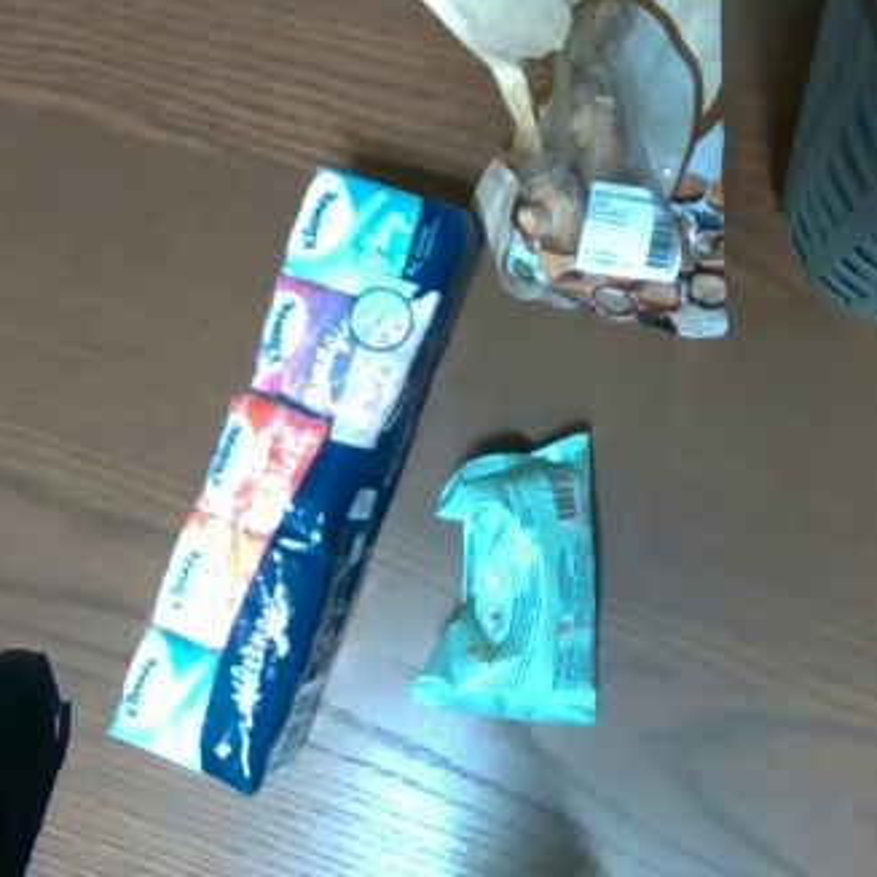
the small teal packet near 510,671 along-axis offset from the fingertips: 210 mm
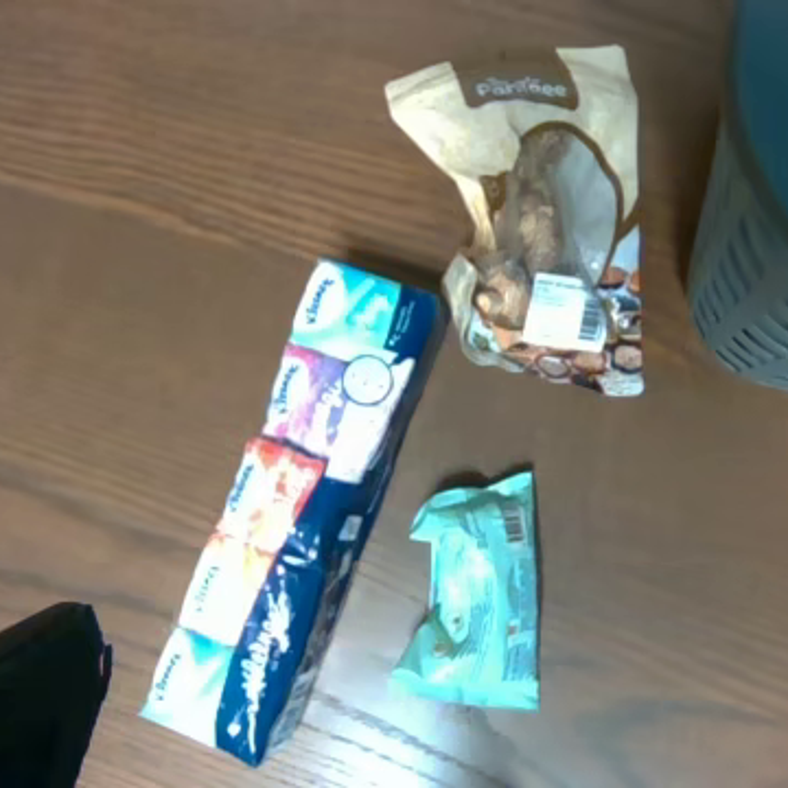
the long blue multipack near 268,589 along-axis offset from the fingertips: 215 mm
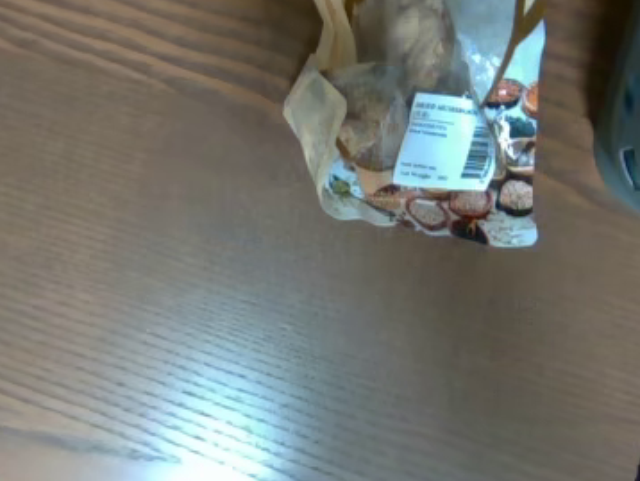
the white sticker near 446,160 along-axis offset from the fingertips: 183 mm
